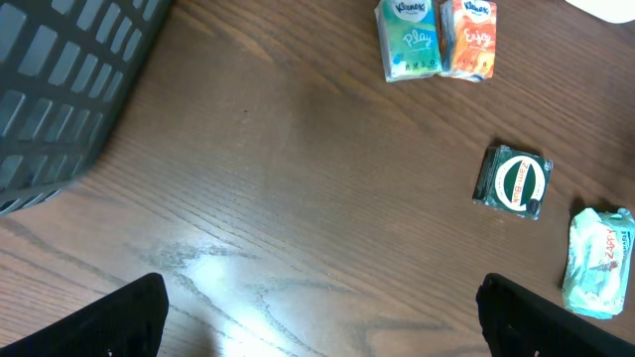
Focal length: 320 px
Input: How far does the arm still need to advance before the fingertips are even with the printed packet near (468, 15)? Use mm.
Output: Approx. 269 millimetres.
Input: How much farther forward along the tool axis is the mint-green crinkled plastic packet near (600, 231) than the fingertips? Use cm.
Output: Approx. 21.1 centimetres.
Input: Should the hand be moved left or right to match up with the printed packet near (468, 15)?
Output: Right.
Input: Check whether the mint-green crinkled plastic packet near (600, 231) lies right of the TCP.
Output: Yes.
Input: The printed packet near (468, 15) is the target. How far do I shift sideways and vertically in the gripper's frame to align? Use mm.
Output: Right: 141 millimetres; up: 79 millimetres.
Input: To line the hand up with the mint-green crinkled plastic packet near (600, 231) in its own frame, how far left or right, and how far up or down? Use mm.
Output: Right: 300 millimetres; down: 128 millimetres.
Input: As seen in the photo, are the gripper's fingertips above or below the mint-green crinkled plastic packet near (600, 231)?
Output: Below.
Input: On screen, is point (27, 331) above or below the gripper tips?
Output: Below.
